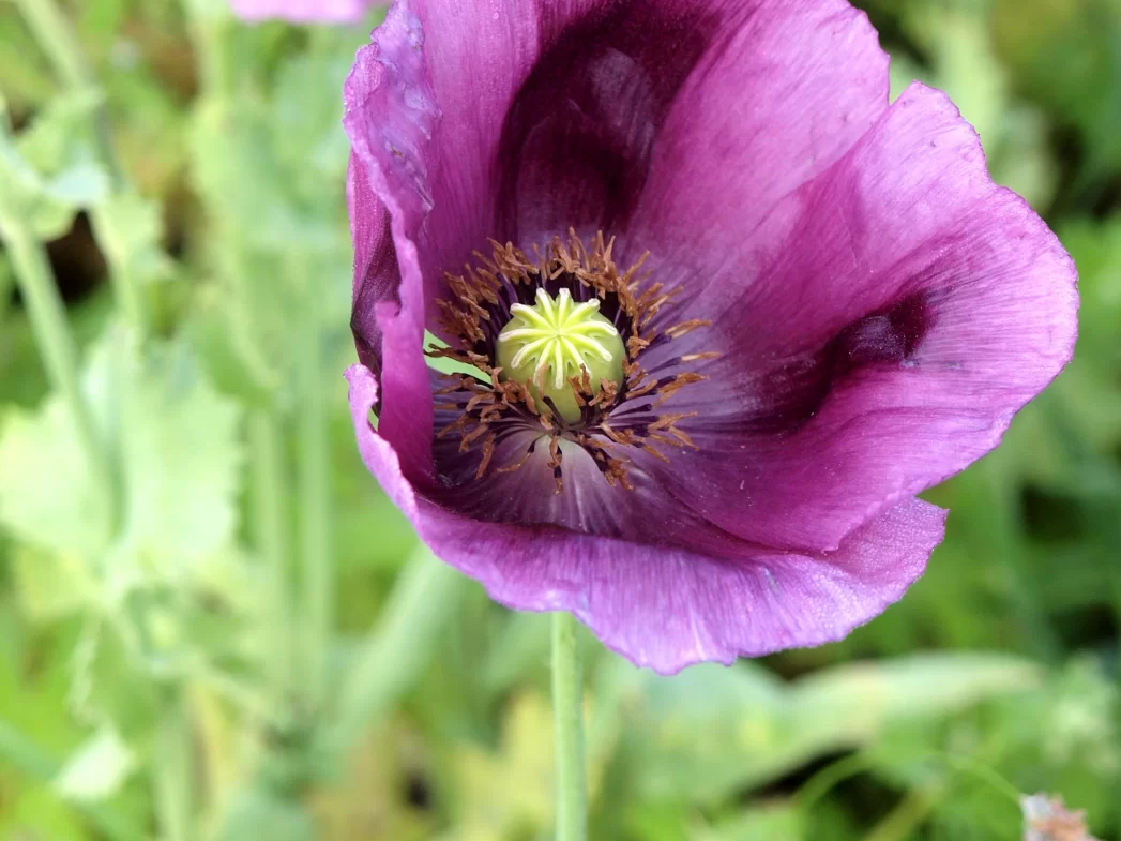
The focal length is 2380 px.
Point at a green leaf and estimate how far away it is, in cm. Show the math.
Pixel: (796, 715)
Opposite edges: (634, 746), (1042, 669)
Size in pixels = √((1042 − 634)² + (746 − 669)²) = 415 px
Actual size ≈ 7.9 cm
Depth = focal length × actual size / size in pixels = 2380 × 7.9 / 415 = 45.3 cm
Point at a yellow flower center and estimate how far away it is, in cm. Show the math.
Pixel: (560, 351)
Opposite edges: (506, 323), (621, 381)
Size in pixels = √((621 − 506)² + (381 − 323)²) = 129 px
Actual size ≈ 1.6 cm
Depth = focal length × actual size / size in pixels = 2380 × 1.6 / 129 = 29.5 cm
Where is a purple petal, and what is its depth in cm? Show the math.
Pixel: (662, 577)
Opposite edges: (384, 490), (898, 598)
Size in pixels = √((898 − 384)² + (598 − 490)²) = 525 px
Actual size ≈ 5.4 cm
Depth = focal length × actual size / size in pixels = 2380 × 5.4 / 525 = 24.5 cm
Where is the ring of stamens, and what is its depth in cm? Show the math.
Pixel: (592, 398)
Opposite edges: (441, 310), (693, 413)
Size in pixels = √((693 − 441)² + (413 − 310)²) = 272 px
Actual size ≈ 3.4 cm
Depth = focal length × actual size / size in pixels = 2380 × 3.4 / 272 = 29.8 cm
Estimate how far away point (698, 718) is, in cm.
45.8
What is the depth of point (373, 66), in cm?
24.8
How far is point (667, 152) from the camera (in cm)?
30.2
